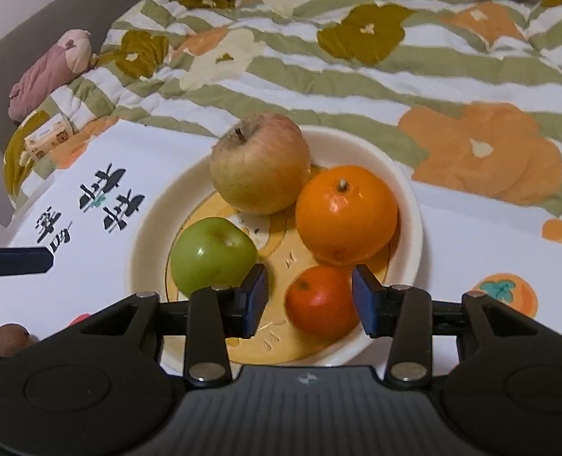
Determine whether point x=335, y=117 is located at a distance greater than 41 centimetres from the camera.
Yes.
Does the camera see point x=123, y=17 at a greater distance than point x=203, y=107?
Yes.
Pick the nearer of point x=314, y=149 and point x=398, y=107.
Point x=314, y=149.
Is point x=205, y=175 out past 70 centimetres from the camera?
No.
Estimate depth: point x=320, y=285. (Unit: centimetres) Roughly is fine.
18 centimetres.
